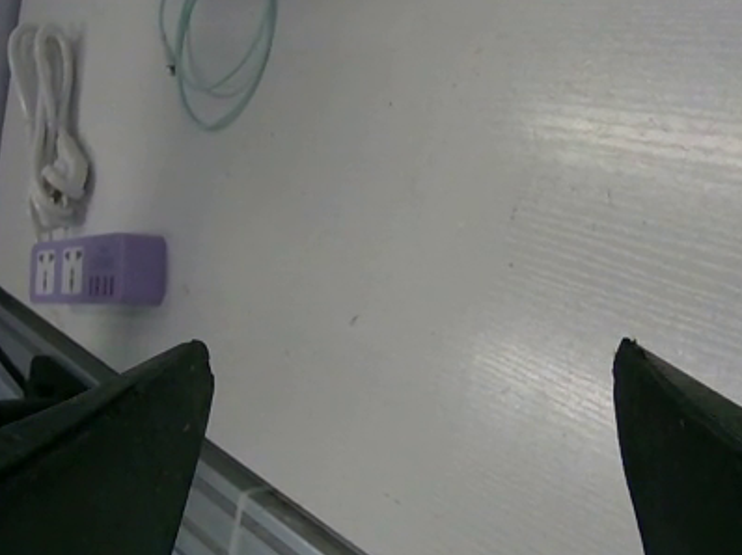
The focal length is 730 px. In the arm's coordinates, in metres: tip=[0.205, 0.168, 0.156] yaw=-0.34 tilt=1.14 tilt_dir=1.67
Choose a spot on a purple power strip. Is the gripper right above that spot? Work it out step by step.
Purple power strip: pixel (107, 270)
Spot straight below the gripper: (706, 349)
Error right in the image ≈ -0.393 m
Error up in the image ≈ 0.048 m
Image right, in the arm's axes = (cos(yaw), sin(yaw)) = (cos(-0.34), sin(-0.34)) = (0.943, -0.333)
Image up, in the arm's axes = (-sin(yaw), cos(yaw)) = (0.333, 0.943)
Move = error right · image right + error up · image up = -0.393 · (0.943, -0.333) + 0.048 · (0.333, 0.943) = (-0.355, 0.176) m
Target = tip + move = (0.205, 0.168) + (-0.355, 0.176) = (-0.150, 0.344) m
Distance to move = √((-0.355)² + 0.176²) = 0.396 m
Lined up (within 0.02 m)? 0.396 ≥ 0.02, so no
